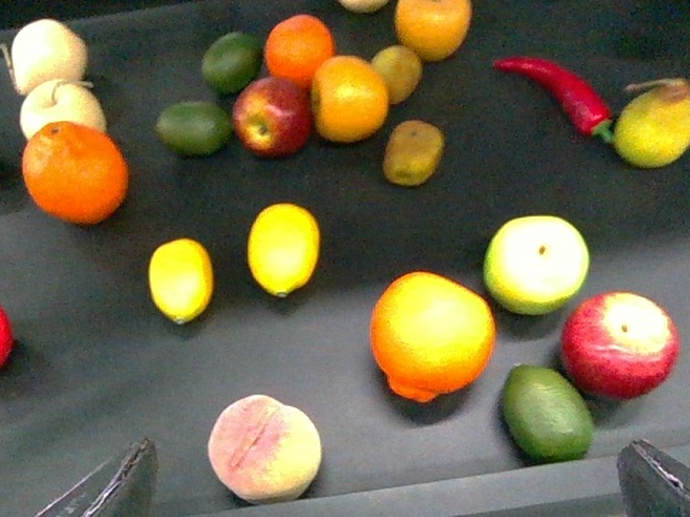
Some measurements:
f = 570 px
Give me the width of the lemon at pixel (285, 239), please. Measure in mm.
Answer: 63 millimetres.
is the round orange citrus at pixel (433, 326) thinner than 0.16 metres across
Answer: Yes.
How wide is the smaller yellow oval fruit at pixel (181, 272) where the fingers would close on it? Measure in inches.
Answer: 2.2 inches.
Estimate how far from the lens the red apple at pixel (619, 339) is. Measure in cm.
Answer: 42.1 centimetres.
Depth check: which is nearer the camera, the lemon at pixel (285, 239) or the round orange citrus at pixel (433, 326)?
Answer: The round orange citrus.
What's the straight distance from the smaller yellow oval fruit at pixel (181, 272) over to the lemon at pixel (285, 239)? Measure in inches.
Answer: 3.8 inches.
